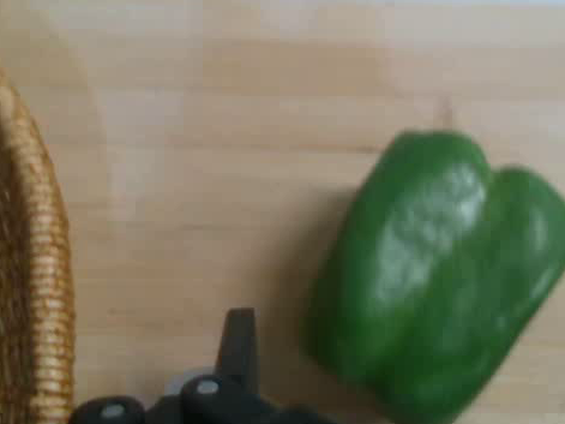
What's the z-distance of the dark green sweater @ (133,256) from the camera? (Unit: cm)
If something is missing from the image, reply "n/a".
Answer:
n/a
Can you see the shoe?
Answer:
nope
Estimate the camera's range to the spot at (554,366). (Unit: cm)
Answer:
26.1
